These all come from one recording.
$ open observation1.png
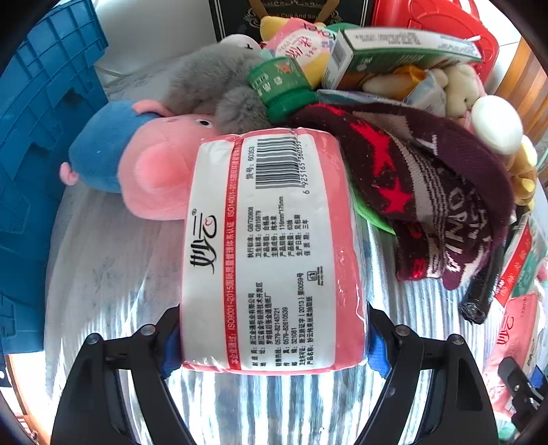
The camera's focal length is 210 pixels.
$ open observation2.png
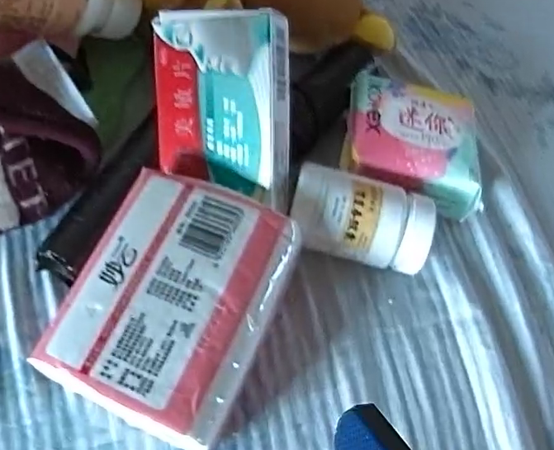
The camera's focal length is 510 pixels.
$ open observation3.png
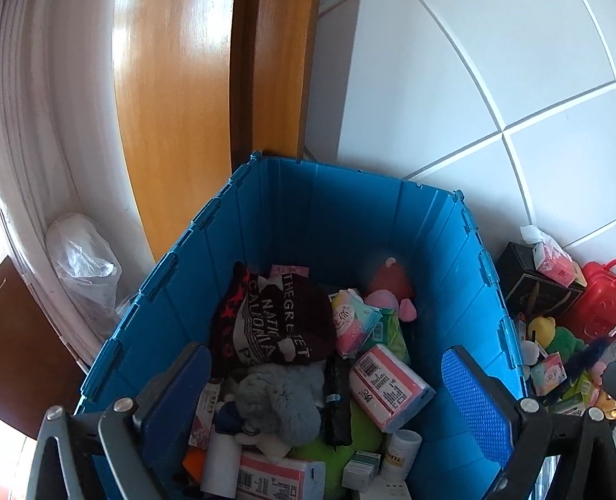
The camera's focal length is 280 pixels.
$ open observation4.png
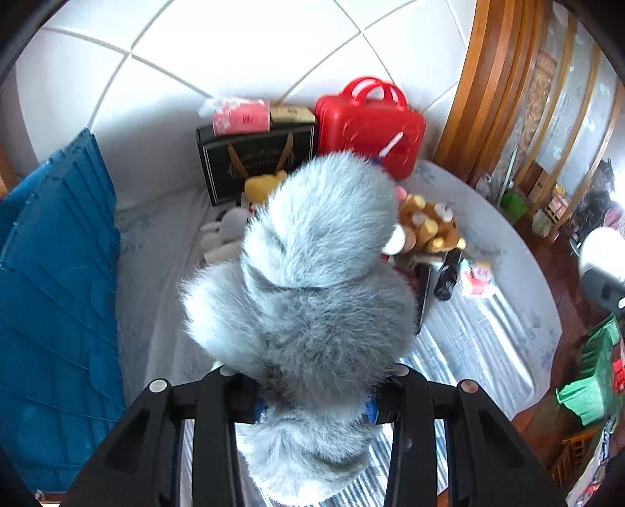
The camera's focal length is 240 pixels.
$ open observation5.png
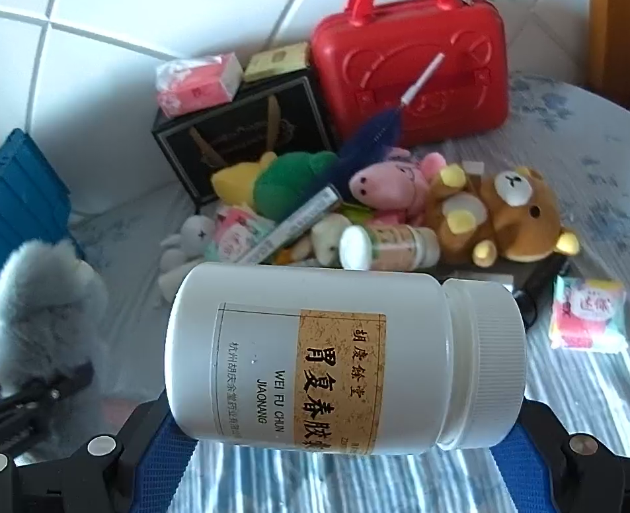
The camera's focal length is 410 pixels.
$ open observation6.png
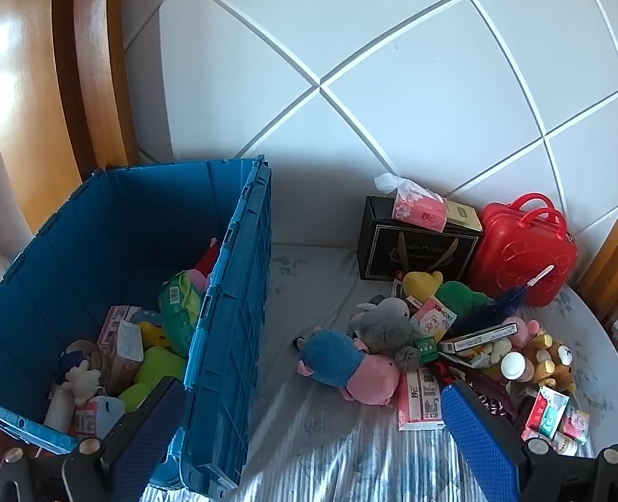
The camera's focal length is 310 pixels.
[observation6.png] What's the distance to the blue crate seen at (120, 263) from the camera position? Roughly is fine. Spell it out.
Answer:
Sixty-six centimetres
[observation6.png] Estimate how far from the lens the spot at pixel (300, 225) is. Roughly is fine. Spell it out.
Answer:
Eighty-three centimetres
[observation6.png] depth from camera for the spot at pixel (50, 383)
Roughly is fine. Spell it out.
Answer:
Thirty-five centimetres
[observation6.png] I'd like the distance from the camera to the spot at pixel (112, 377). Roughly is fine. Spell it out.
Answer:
Forty-three centimetres
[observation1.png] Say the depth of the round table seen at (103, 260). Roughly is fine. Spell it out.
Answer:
Twenty-one centimetres
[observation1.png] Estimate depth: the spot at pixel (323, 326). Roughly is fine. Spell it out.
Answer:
Seven centimetres
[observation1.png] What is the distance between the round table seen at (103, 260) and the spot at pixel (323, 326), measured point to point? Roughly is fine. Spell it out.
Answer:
Twenty-nine centimetres
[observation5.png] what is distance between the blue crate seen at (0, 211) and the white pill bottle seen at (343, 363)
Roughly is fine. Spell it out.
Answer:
Sixty-two centimetres
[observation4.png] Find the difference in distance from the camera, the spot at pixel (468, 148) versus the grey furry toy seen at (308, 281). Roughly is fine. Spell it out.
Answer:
Seventy-four centimetres
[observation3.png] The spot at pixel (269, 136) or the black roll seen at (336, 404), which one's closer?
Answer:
The black roll seen at (336, 404)
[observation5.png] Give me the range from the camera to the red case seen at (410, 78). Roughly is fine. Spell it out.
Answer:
Fifty-six centimetres
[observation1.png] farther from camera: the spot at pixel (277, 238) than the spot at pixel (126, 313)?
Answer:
No
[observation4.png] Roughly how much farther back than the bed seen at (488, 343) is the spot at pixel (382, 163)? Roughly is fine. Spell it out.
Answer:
Twenty-one centimetres
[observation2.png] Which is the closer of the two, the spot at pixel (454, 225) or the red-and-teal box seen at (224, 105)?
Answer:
The red-and-teal box seen at (224, 105)
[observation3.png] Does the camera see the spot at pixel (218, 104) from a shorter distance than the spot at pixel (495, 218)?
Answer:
Yes
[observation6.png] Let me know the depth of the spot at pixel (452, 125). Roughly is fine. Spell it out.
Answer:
Sixty-three centimetres
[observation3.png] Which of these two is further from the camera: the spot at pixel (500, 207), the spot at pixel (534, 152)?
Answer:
The spot at pixel (500, 207)
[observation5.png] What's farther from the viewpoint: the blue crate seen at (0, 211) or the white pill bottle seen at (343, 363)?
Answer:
The blue crate
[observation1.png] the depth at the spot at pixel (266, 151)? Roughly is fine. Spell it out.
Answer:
Nine centimetres
